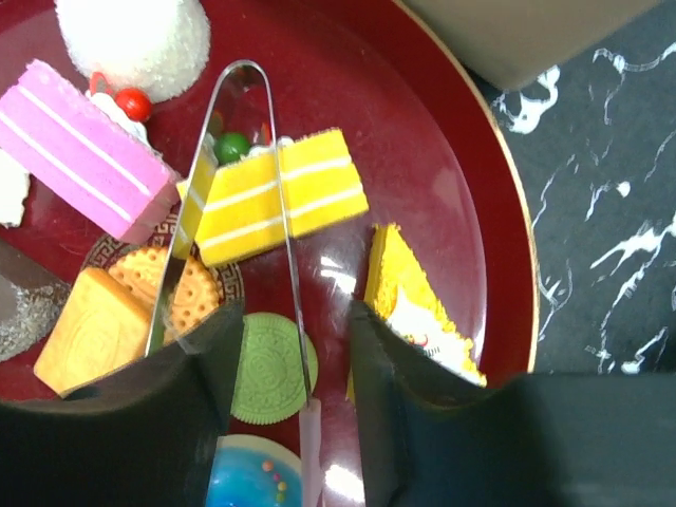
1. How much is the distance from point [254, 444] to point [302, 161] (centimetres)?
10.8
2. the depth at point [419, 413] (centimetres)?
5.0
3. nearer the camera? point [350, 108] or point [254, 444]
point [254, 444]
